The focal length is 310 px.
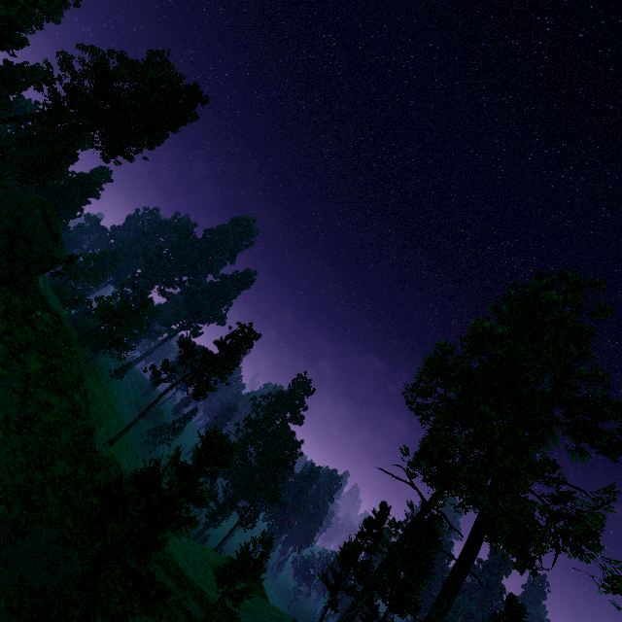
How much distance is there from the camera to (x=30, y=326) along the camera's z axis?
1462 centimetres

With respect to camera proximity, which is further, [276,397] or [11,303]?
[276,397]

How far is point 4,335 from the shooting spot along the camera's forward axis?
41.4 ft

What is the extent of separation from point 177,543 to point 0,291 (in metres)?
33.8

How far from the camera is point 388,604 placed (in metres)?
29.2

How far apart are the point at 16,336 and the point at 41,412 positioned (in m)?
3.59

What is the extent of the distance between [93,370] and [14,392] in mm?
46453

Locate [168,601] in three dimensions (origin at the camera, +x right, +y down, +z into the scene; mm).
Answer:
(-8162, 16630, 17828)

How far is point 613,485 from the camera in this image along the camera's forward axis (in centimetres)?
1658

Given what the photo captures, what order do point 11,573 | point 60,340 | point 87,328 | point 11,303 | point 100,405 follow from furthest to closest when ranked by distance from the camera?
point 87,328, point 100,405, point 60,340, point 11,303, point 11,573

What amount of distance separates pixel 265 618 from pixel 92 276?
259 ft

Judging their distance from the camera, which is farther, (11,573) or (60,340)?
(60,340)

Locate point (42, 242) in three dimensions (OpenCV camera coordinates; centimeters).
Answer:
(-1122, -286, 1298)

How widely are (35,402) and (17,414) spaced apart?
106cm

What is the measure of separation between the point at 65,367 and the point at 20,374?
3349 millimetres

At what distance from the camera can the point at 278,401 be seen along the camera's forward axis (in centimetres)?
7638

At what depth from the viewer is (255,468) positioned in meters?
68.6

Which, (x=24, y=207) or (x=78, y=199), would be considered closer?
(x=24, y=207)

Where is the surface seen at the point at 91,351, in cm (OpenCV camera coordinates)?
(-4757, 875, 6750)

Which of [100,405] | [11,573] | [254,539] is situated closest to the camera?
[11,573]

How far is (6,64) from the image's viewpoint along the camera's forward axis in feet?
205

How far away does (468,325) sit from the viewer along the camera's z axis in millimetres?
21844

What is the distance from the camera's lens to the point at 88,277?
7819cm
